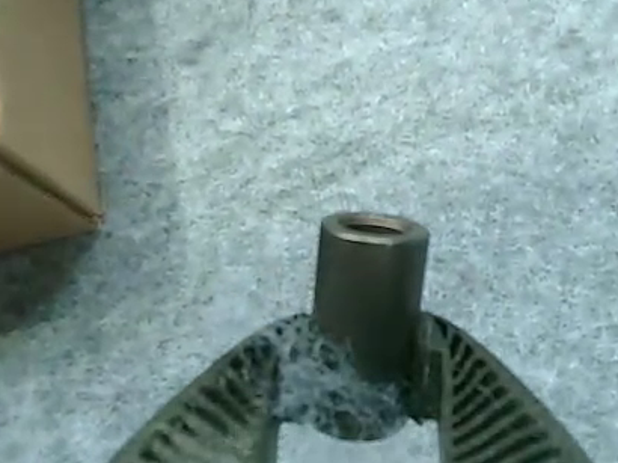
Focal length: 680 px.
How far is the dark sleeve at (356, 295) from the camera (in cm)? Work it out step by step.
Real size ≈ 1.7 cm
Opposite edges: (315, 291), (422, 302)
Size in the image = √((422 - 315)² + (302 - 291)²) = 108 px
Distance = focal length × real size / size in the image = 680 × 1.7 / 108 = 10.7 cm
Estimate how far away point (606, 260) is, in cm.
17.3
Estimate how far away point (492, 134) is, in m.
0.19
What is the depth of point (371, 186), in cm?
18.3
